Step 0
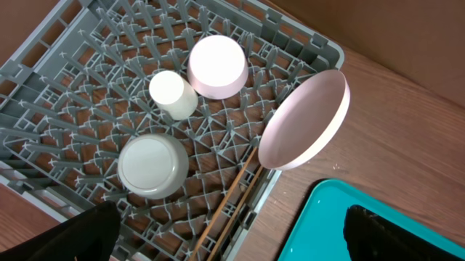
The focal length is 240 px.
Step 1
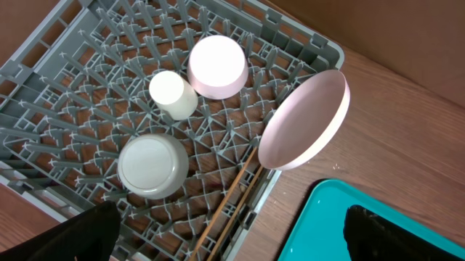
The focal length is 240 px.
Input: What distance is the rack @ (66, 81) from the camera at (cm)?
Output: 48.7 cm
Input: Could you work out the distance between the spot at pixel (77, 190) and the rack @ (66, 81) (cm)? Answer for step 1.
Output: 22.8 cm
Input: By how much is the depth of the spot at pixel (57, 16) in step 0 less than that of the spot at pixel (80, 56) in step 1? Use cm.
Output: 7.1 cm
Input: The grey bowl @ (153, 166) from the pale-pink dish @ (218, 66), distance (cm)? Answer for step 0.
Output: 20.0 cm
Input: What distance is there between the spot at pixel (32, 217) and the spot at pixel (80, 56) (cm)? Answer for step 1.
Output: 33.3 cm
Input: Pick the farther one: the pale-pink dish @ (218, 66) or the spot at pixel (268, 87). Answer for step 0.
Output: The spot at pixel (268, 87)
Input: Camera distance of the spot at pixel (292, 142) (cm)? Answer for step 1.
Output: 38.0 cm
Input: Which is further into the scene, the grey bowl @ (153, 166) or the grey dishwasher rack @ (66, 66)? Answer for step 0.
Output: The grey dishwasher rack
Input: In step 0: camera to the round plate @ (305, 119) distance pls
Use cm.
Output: 39.3 cm
